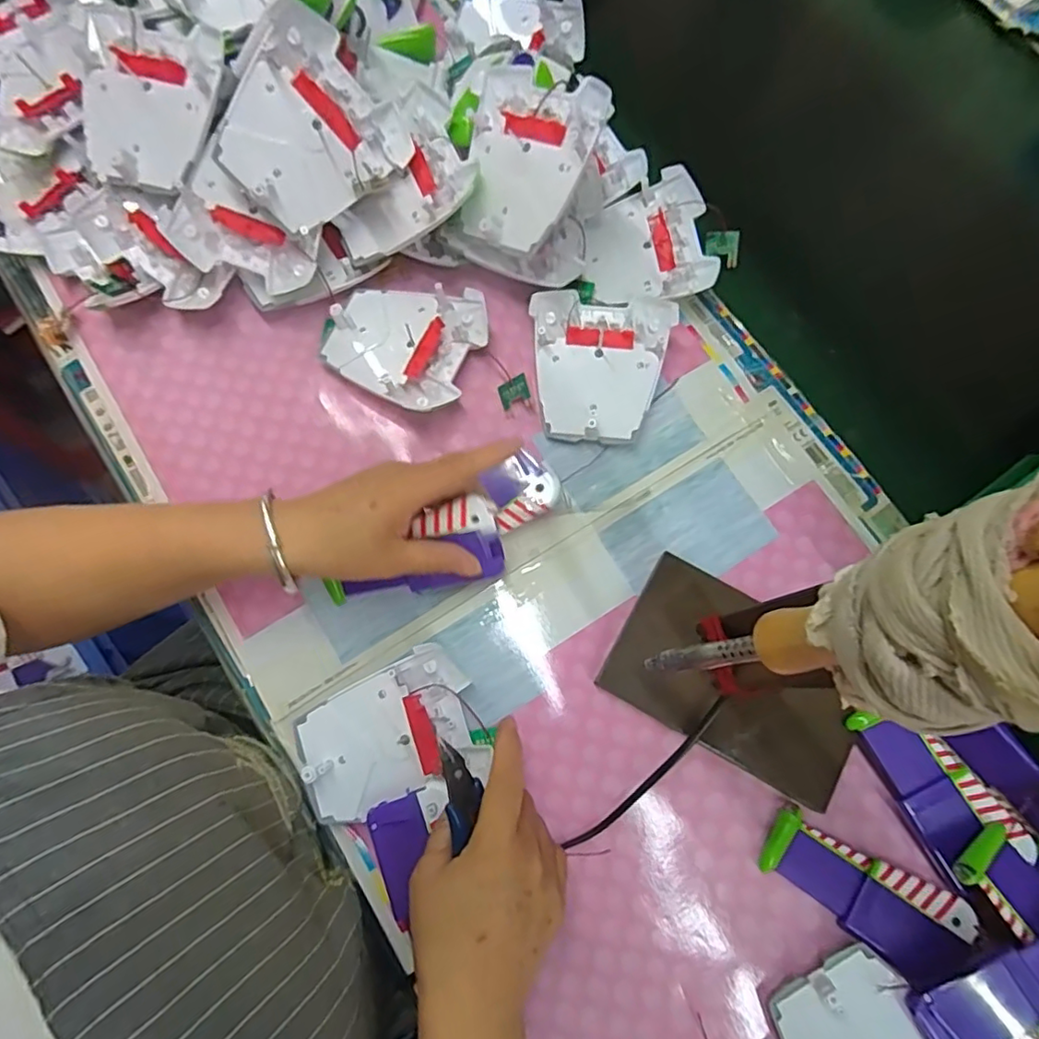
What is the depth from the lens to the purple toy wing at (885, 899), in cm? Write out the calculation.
Edges: (775, 815), (973, 969)
Actual span parallel to the image plane ≈ 14.9 cm
Span in the image = √((973 - 775)² + (969 - 815)²) = 251 px
Focal length ≈ 580 px
Depth = focal length · actual span / span in the image = 580 · 14.9 / 251 = 34.4 cm
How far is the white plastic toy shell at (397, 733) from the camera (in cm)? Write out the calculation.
Edges: (302, 779), (471, 683)
Actual span parallel to the image plane ≈ 12.1 cm
Span in the image = √((471 - 302)² + (779 - 683)²) = 194 px
Depth = focal length · actual span / span in the image = 580 · 12.1 / 194 = 36.2 cm
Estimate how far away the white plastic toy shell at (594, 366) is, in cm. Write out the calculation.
Edges: (571, 289), (571, 442)
Actual span parallel to the image plane ≈ 11.2 cm
Span in the image = 442 - 289 = 153 px
Depth = focal length · actual span / span in the image = 580 · 11.2 / 153 = 42.5 cm
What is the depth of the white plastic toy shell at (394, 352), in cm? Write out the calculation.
Edges: (319, 347), (487, 346)
Actual span parallel to the image plane ≈ 12.4 cm
Span in the image = √((487 - 319)² + (347 - 346)²) = 168 px
Depth = focal length · actual span / span in the image = 580 · 12.4 / 168 = 42.8 cm
